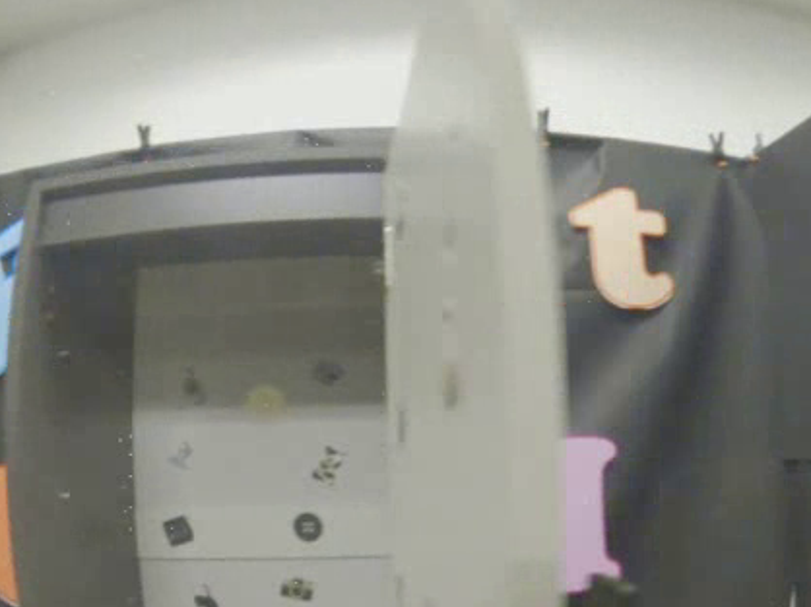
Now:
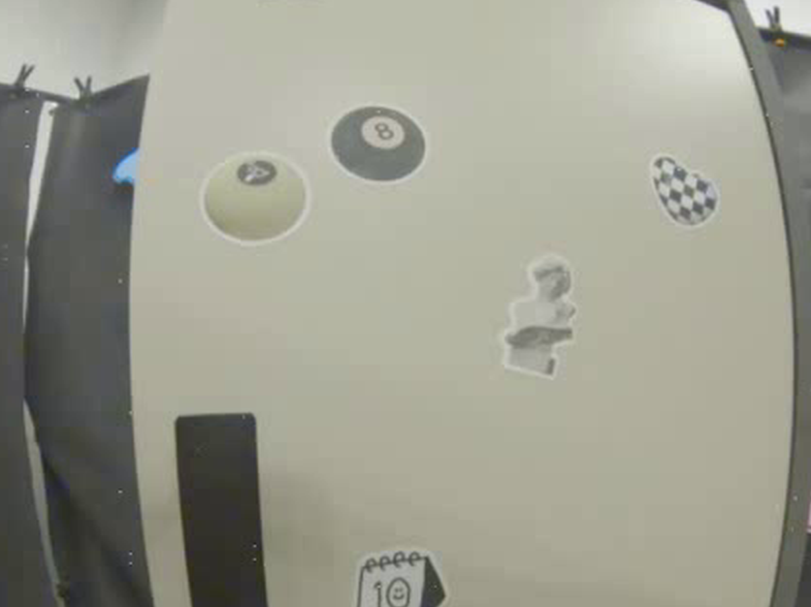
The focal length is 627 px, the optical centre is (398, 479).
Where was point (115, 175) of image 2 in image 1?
out of view
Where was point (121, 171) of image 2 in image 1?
out of view
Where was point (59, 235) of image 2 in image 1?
out of view
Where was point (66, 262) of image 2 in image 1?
out of view
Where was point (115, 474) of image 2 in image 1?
out of view
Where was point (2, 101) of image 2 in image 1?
out of view
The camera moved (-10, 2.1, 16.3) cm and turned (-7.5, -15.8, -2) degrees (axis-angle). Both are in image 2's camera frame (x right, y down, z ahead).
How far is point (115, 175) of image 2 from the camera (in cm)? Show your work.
Same point in image 1: out of view, so can't triangulate
Estimated depth ≈ 99.8 cm
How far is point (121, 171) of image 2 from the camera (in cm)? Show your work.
Same point in image 1: out of view, so can't triangulate
Estimated depth ≈ 99.5 cm
